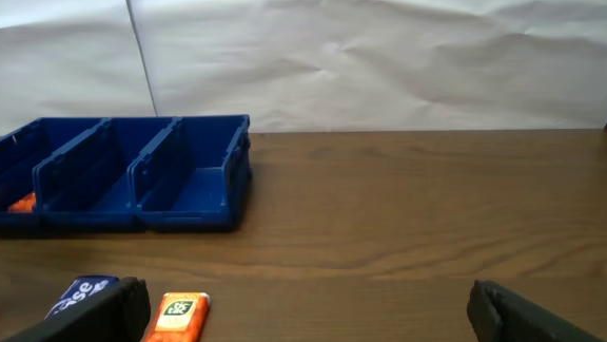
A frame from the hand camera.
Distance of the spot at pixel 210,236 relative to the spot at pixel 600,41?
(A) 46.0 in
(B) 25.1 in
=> B
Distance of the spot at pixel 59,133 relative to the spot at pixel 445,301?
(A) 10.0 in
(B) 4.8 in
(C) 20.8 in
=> C
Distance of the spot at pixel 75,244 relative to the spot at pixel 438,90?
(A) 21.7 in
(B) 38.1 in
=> A
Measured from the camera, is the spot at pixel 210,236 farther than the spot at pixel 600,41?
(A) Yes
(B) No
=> B
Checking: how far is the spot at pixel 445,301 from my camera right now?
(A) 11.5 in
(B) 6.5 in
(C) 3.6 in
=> A
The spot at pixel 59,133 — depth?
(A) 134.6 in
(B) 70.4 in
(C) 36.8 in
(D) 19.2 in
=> D
